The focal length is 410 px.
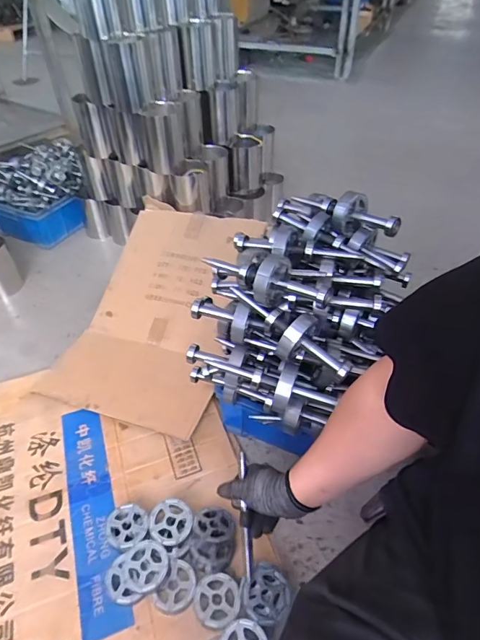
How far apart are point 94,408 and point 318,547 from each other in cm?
57.2

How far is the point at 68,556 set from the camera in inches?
30.03

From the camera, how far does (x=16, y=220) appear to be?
1.496m

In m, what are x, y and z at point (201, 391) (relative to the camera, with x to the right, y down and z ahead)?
(-0.093, 0.170, 0.983)

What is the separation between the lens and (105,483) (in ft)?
2.823

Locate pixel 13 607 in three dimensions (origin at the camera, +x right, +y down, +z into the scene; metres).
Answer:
(-0.389, 0.494, 0.710)

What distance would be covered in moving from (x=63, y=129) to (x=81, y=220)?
93.2 centimetres

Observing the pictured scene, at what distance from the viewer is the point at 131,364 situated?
1062mm

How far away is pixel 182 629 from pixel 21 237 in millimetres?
1419

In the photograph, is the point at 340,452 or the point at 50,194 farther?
the point at 50,194

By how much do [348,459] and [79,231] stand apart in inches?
55.35

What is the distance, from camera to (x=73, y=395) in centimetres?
100.2

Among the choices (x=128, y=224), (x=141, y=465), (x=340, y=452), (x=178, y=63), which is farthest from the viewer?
(x=128, y=224)

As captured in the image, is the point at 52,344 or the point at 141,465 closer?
the point at 141,465

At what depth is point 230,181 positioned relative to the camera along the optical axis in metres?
1.460

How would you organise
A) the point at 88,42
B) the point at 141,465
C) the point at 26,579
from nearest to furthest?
1. the point at 26,579
2. the point at 141,465
3. the point at 88,42

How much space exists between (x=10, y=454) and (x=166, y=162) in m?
0.865

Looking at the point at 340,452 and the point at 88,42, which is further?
the point at 88,42

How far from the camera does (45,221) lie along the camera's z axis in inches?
58.75

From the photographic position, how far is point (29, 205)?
4.772ft

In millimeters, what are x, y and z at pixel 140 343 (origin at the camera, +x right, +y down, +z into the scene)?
(-271, 64, 1120)

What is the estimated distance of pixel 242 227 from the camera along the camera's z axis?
1.207 metres

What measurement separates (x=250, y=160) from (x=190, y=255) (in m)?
0.465
